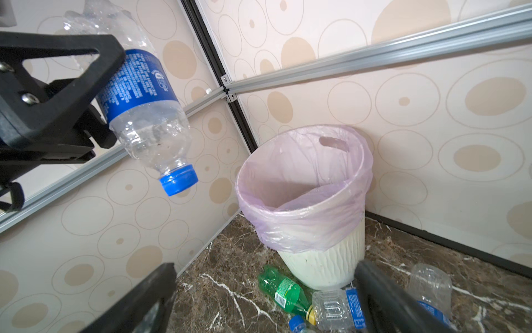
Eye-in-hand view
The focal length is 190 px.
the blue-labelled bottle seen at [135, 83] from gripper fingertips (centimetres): 15.4
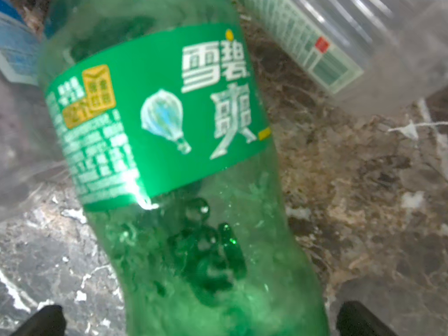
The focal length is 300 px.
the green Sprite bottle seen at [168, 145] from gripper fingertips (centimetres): 6.0
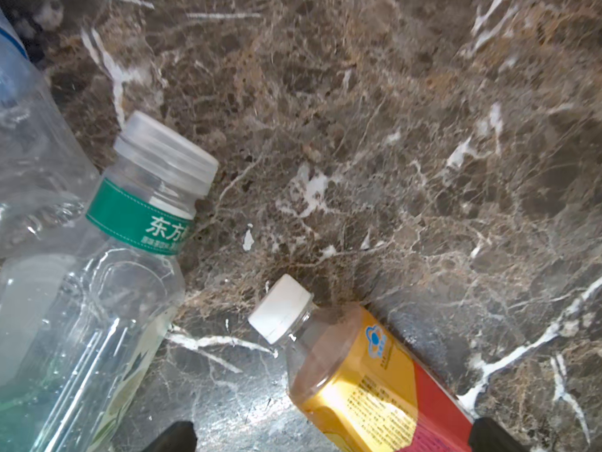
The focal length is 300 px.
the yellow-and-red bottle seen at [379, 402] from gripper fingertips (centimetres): 4.3
